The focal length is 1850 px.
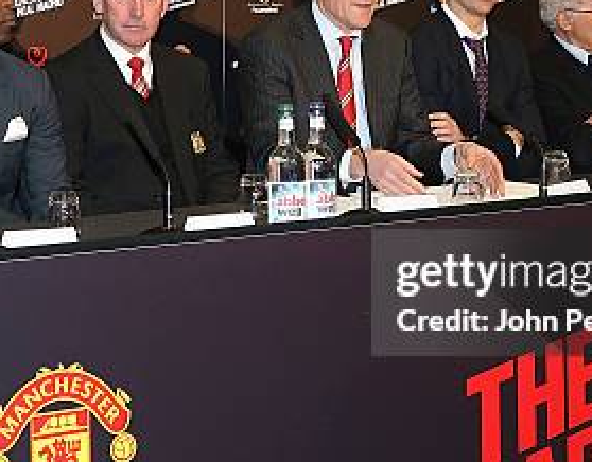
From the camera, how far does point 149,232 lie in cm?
337

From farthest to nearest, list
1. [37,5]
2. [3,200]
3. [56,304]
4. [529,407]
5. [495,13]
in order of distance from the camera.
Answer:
[495,13] > [37,5] > [3,200] > [529,407] > [56,304]

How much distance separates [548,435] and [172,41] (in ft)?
7.63

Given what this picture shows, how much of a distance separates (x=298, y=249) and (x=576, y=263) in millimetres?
719

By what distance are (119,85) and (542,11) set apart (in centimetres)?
172

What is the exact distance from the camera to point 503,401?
381 cm

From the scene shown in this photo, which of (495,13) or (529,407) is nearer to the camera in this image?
(529,407)

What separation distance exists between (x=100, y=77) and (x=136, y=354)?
5.68ft

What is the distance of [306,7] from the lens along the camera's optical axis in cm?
502

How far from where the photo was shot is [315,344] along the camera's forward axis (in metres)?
3.52

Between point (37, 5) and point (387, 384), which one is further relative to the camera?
point (37, 5)

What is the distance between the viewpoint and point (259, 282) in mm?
3437

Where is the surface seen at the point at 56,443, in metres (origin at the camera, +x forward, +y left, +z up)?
(3.18, 0.41, -0.36)

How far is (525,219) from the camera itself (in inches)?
151

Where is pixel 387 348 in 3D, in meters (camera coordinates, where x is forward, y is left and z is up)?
(3.63, -0.18, -0.23)

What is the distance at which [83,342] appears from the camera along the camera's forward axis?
3212 mm

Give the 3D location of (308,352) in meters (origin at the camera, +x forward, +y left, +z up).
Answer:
(3.51, -0.02, -0.23)

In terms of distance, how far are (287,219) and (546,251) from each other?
2.07 ft

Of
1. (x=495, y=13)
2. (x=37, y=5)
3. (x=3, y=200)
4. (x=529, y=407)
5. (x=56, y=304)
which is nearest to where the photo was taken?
(x=56, y=304)

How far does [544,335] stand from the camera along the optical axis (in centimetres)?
387

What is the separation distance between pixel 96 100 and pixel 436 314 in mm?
1503

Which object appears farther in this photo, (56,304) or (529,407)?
(529,407)

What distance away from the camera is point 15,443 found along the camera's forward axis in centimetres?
314
